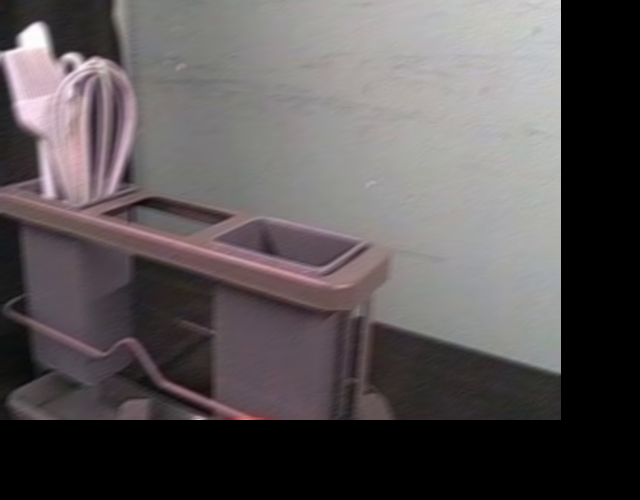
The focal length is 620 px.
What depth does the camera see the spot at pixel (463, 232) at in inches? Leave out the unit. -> 32.8
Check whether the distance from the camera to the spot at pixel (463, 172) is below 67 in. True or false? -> true
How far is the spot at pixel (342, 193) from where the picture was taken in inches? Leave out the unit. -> 35.3
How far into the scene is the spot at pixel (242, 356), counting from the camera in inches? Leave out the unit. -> 12.2
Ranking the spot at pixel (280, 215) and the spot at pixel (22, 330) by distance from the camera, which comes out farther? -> spot at pixel (280, 215)
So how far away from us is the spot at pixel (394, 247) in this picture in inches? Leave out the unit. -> 34.7
